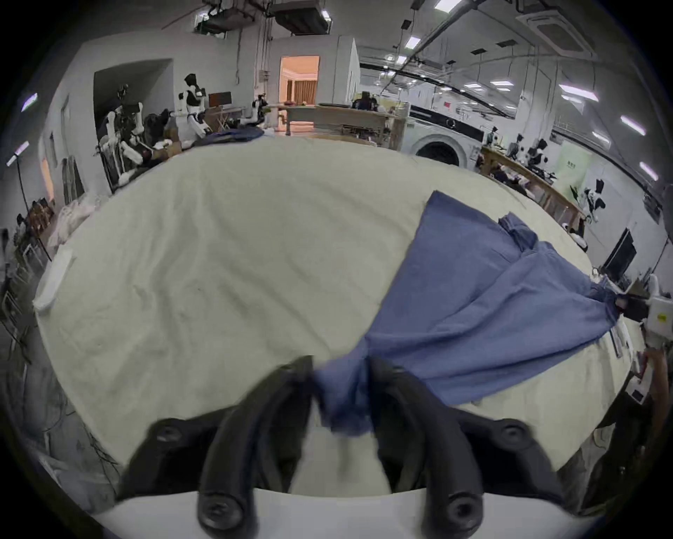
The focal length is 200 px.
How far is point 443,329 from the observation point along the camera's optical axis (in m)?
0.16

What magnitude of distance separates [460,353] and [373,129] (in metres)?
1.56

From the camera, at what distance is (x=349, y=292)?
18.8 cm

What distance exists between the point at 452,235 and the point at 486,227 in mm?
113

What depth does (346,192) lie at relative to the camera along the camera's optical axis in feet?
1.13

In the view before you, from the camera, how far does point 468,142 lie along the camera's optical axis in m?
0.99

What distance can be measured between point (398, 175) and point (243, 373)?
1.744ft

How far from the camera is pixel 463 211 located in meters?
0.32

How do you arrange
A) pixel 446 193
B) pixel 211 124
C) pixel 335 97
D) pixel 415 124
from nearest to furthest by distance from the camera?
1. pixel 446 193
2. pixel 415 124
3. pixel 211 124
4. pixel 335 97

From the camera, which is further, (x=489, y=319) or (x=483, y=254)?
(x=483, y=254)

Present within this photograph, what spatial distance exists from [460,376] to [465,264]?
149 mm

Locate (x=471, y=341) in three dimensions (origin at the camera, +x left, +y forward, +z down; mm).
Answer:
(-128, 154, 67)

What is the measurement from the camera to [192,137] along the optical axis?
2.37m

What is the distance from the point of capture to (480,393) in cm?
12.5

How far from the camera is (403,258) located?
232 millimetres

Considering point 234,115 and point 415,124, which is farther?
point 234,115

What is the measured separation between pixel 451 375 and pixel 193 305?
0.24 metres

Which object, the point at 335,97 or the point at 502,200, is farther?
the point at 335,97

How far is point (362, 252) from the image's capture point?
9.09 inches

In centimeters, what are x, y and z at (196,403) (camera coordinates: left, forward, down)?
(10.3, 10.0, 9.7)

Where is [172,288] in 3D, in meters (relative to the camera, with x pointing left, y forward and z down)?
(0.171, 0.162, 0.019)

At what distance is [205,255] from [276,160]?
37.5cm

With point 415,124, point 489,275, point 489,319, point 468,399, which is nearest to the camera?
point 468,399
